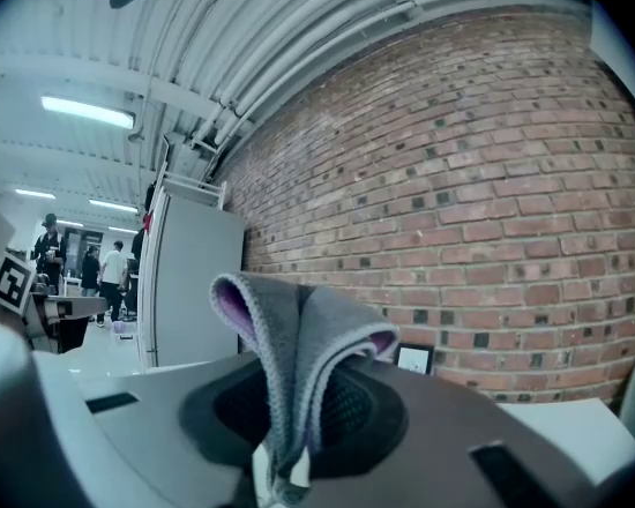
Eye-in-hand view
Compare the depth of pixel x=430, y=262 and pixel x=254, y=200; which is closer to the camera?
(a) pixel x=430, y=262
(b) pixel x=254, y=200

(a) pixel x=430, y=262

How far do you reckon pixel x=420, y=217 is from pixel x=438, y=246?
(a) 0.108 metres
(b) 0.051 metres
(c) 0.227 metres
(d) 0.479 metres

(a) 0.108 metres

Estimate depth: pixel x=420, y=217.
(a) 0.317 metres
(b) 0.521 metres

(b) 0.521 metres

